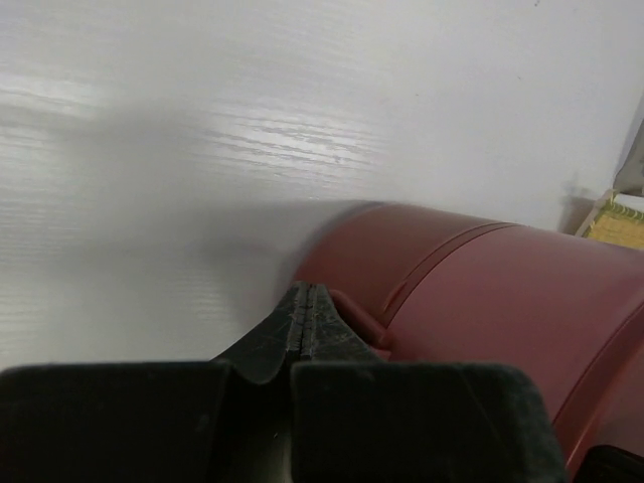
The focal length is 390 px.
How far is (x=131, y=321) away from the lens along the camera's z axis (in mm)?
191

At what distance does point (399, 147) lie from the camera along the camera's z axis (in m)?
0.242

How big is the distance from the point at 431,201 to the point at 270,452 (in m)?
0.226

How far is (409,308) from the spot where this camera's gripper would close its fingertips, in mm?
40

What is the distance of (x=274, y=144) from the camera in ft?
0.671

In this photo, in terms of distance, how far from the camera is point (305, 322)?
0.102 meters

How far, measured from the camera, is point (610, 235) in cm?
36.9

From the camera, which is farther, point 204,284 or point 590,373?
point 204,284

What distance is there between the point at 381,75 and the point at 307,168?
0.070 meters

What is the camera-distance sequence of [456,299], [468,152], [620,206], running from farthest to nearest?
[620,206], [468,152], [456,299]

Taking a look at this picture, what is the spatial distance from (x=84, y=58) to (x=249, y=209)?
95mm

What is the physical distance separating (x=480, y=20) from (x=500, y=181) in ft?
0.360

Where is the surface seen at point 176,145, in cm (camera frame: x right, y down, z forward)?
(-6.9, -4.7, 18.3)

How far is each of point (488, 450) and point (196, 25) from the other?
19.8 centimetres

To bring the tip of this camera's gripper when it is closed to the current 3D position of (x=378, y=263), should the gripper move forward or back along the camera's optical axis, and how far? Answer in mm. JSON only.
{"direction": "forward", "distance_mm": 32}

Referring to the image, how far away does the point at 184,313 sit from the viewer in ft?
0.665

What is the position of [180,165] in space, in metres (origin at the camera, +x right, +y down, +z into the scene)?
(-0.068, -0.039, 0.186)

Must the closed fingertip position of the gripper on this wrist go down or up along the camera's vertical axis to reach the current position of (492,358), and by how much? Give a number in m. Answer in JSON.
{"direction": "down", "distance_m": 0.019}

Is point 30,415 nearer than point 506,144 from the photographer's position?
Yes

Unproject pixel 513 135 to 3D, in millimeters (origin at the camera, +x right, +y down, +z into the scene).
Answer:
(139, -82, 287)

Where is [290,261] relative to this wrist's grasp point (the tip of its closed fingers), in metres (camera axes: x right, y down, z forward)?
(-0.014, -0.008, 0.075)

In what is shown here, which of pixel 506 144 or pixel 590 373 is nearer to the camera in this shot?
pixel 590 373

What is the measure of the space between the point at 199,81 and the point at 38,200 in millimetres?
86

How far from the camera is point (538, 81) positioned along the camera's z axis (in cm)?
28.7

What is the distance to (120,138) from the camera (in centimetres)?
17.1

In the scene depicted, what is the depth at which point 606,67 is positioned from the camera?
12.61 inches

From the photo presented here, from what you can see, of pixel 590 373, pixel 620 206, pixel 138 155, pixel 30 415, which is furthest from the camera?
pixel 620 206
